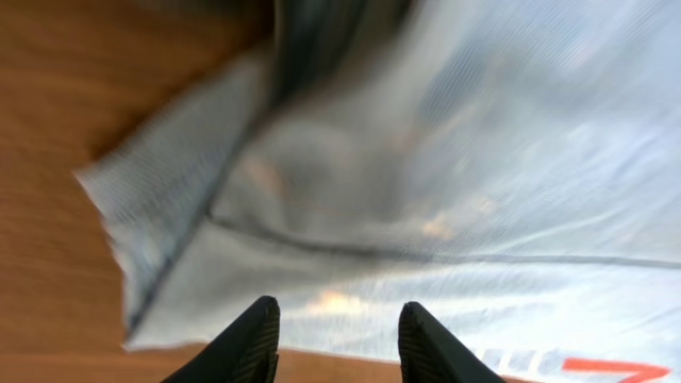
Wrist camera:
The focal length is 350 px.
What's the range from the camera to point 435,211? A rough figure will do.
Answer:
5 inches
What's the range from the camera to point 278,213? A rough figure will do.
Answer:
5 inches
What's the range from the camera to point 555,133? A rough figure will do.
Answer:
4 inches
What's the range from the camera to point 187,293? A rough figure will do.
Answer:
6 inches
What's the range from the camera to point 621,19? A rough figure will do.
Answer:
3 inches
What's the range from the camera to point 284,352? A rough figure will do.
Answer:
7 inches
